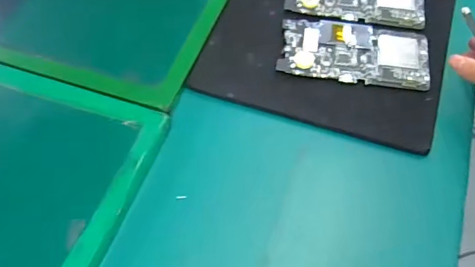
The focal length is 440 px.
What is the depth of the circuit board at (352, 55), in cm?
46.4
